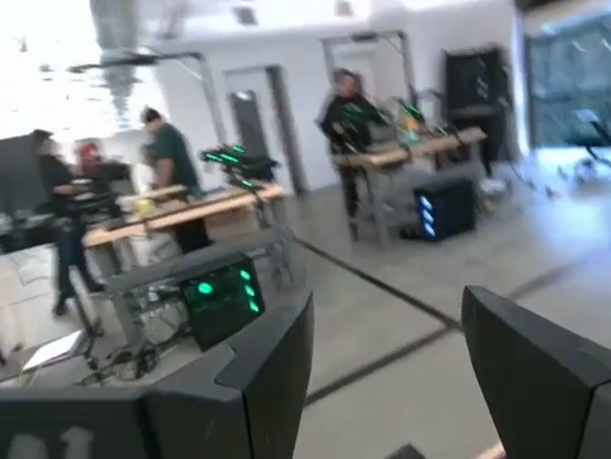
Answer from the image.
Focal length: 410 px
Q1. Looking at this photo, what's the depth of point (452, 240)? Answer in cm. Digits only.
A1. 350.1

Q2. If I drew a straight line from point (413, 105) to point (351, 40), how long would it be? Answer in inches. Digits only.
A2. 74.9

